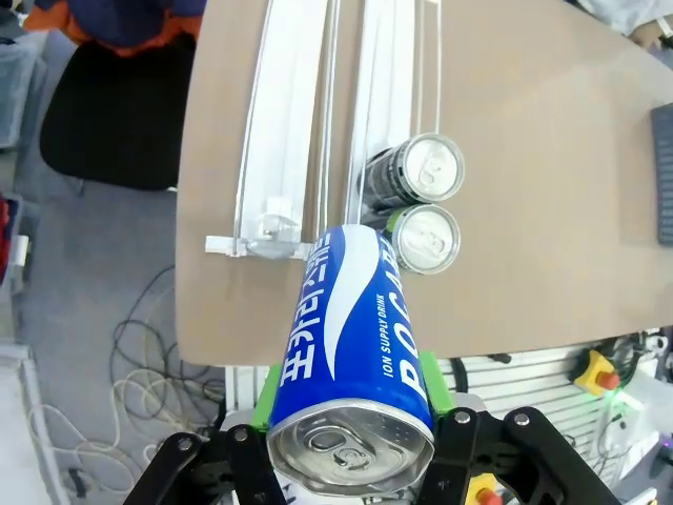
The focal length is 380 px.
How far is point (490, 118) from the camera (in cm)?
46.0
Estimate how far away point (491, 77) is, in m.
0.457
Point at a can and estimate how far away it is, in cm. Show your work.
Pixel: (422, 170)
Opposite edges: (407, 141), (415, 203)
Apparent size = sqrt((415 - 407)^2 + (203 - 141)^2) = 63 px
Actual size ≈ 4.9 cm
Distance = focal length * actual size / apparent size = 380 * 4.9 / 63 = 29.6 cm
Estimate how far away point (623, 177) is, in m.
0.522
